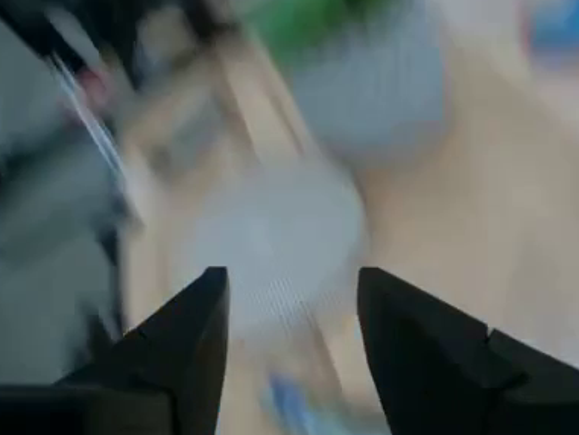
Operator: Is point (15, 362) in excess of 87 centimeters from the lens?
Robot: Yes.
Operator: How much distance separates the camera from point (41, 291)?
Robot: About 205.6 centimeters.
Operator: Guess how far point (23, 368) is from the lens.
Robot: About 181.4 centimeters.
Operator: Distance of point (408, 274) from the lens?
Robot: About 37.8 centimeters.
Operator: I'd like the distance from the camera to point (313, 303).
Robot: About 39.3 centimeters.
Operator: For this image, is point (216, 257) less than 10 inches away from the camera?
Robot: No.
